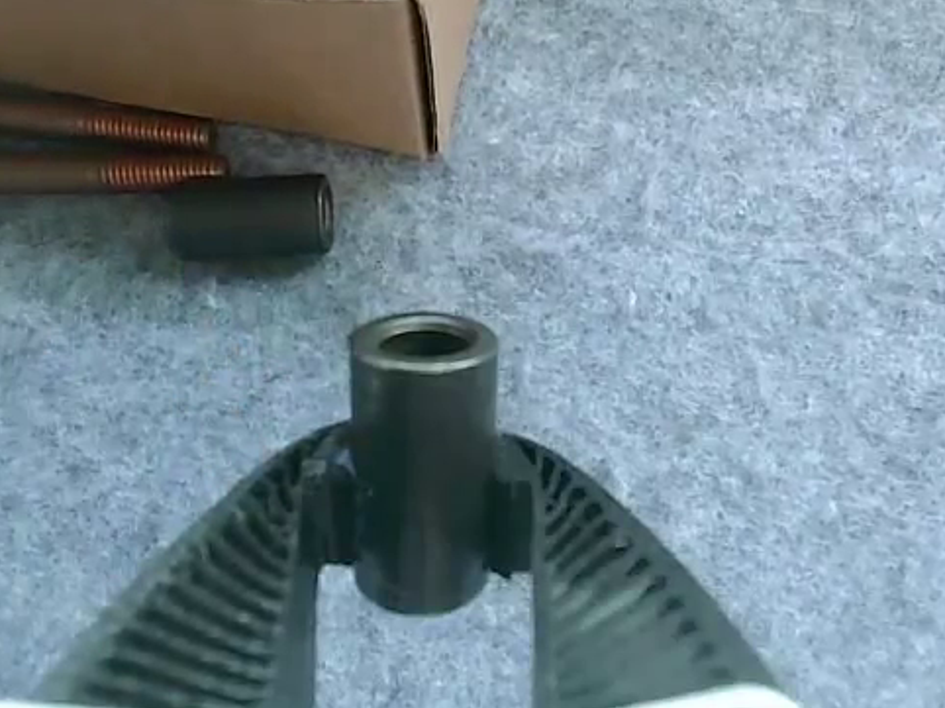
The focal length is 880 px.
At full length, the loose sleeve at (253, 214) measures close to 0.037 meters.
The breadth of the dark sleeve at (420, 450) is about 0.018 meters.
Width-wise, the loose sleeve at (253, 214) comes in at 0.018 meters.
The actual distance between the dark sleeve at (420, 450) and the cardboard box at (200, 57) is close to 0.110 meters.
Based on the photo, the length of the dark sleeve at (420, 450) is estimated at 0.039 meters.
